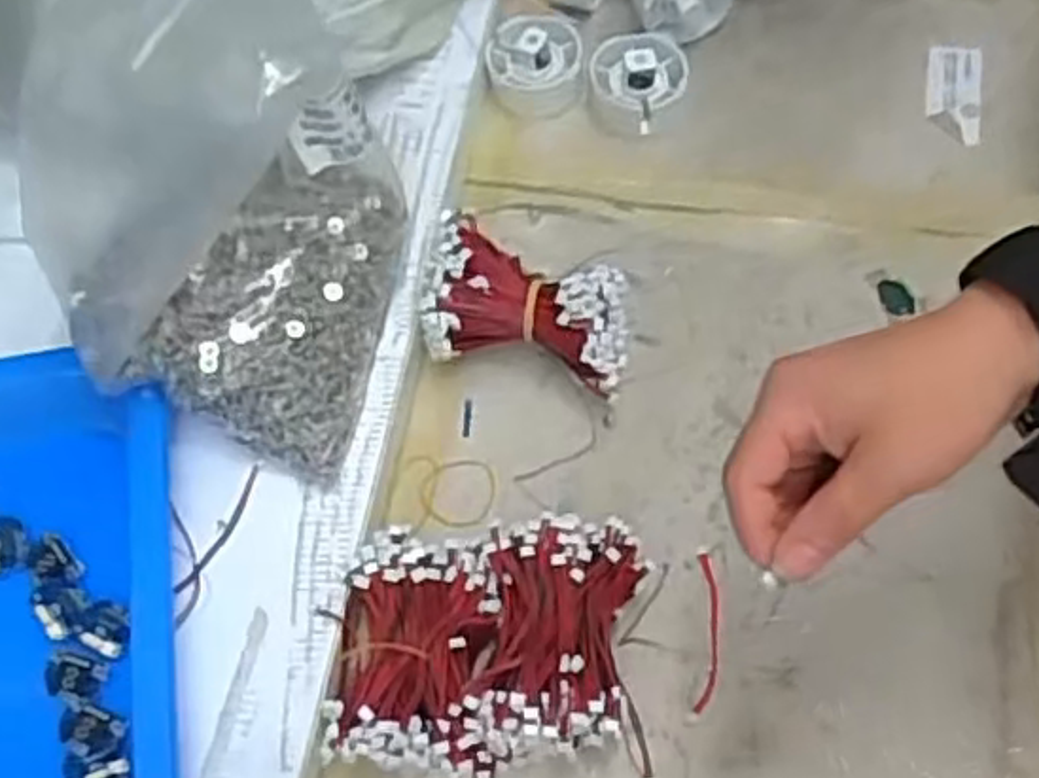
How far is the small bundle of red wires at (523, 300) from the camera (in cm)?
55.5
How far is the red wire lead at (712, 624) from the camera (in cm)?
52.2
